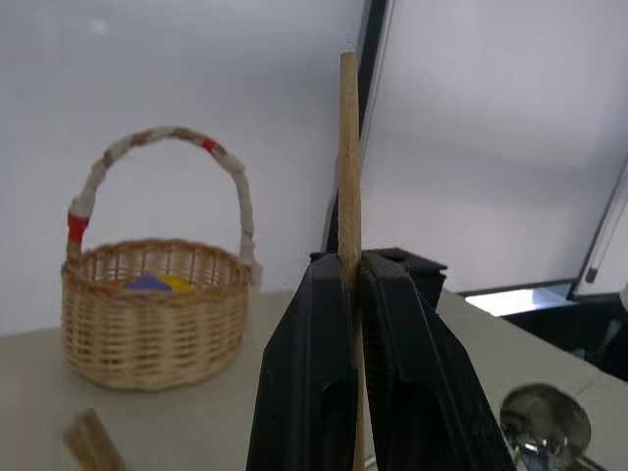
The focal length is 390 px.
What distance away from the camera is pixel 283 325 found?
0.225 feet

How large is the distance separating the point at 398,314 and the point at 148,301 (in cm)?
36.0

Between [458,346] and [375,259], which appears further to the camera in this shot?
[375,259]

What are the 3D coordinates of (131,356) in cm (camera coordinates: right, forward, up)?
(-17.9, 37.9, -11.9)

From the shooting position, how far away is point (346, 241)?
9.4cm

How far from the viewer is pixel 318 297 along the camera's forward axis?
71mm

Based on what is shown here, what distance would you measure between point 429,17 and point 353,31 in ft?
0.673

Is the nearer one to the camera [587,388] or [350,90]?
[350,90]

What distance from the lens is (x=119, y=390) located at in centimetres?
39.4

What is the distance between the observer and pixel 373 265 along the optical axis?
0.087 metres

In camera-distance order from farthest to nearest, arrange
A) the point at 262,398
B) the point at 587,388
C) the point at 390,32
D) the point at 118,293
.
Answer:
the point at 390,32, the point at 587,388, the point at 118,293, the point at 262,398

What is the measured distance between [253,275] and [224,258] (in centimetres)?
5.4

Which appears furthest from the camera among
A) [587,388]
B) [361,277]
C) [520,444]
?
[587,388]

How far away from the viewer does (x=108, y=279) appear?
477 mm

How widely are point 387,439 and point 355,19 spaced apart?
0.876 meters

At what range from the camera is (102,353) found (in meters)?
0.380

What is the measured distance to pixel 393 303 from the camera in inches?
2.76

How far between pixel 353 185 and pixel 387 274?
29 mm

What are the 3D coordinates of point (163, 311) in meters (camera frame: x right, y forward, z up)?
(-0.147, 0.379, -0.074)

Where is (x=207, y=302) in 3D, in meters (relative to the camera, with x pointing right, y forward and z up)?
(-0.110, 0.404, -0.069)

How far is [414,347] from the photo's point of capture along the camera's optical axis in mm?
63

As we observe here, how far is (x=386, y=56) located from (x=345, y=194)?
862mm

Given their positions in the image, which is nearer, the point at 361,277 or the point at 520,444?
the point at 361,277
